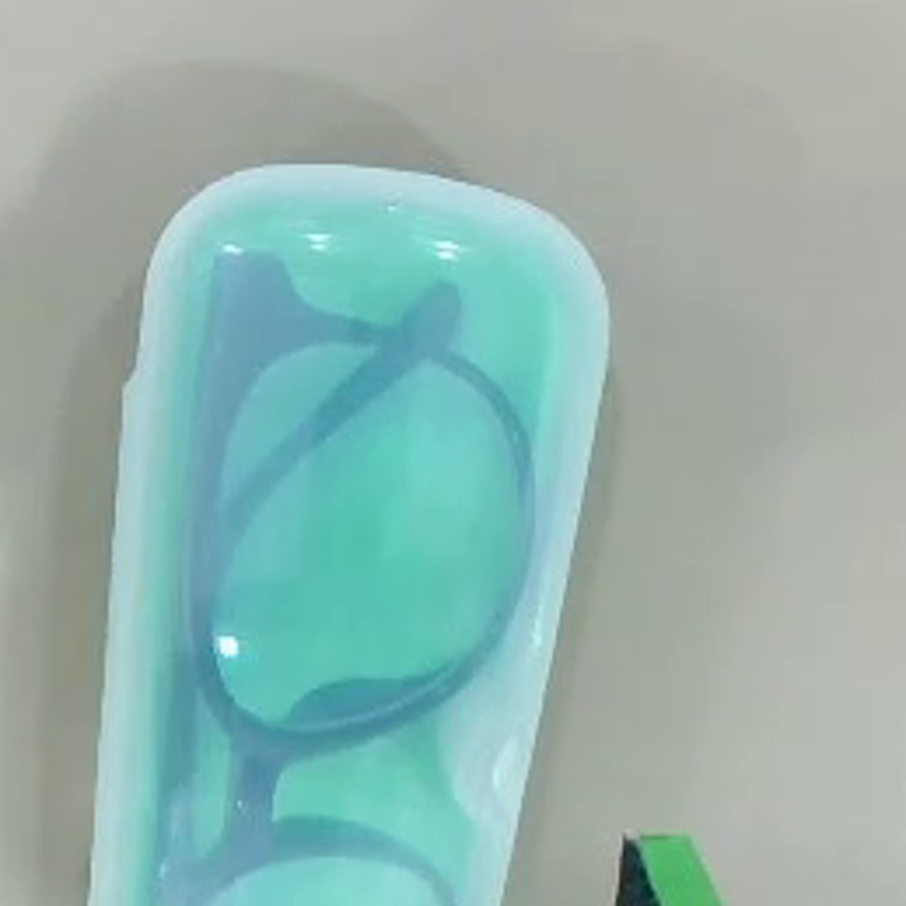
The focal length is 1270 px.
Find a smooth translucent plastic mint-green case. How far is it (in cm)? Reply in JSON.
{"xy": [365, 390], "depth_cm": 16.4}
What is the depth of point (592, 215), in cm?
18.2
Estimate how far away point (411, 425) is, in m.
0.166
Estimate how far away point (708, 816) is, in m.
0.213
